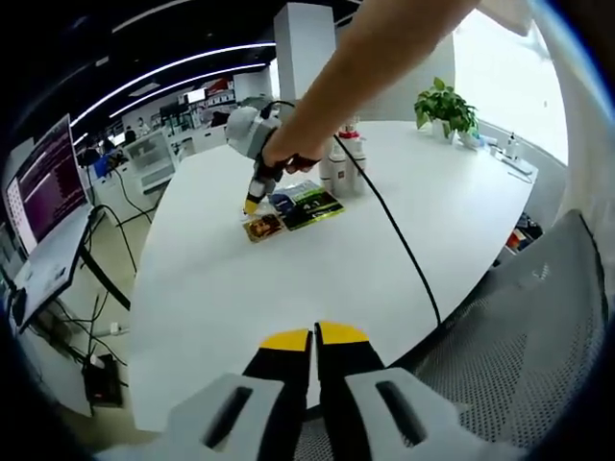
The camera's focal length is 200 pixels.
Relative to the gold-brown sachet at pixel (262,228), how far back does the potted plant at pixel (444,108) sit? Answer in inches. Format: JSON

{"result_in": 14.2}

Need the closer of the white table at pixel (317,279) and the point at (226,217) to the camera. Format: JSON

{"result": "white table at pixel (317,279)"}

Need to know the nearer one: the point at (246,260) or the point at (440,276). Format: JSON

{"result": "point at (440,276)"}

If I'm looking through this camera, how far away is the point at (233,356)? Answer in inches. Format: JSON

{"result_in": 7.2}

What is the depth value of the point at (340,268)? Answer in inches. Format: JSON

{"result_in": 10.9}

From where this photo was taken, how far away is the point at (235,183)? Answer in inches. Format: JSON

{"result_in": 20.5}

